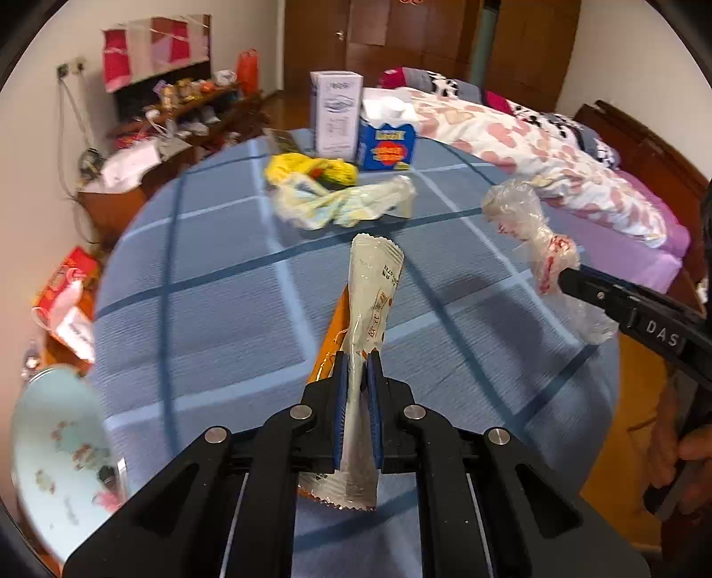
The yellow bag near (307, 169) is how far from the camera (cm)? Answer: 27.6 centimetres
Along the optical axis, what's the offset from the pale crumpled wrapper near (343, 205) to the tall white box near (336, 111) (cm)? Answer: 4.6 centimetres
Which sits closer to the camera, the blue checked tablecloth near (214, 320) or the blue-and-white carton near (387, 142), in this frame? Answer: the blue checked tablecloth
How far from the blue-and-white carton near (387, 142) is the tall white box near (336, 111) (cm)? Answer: 7.8 centimetres
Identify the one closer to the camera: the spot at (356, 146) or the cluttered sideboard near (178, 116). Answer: the spot at (356, 146)
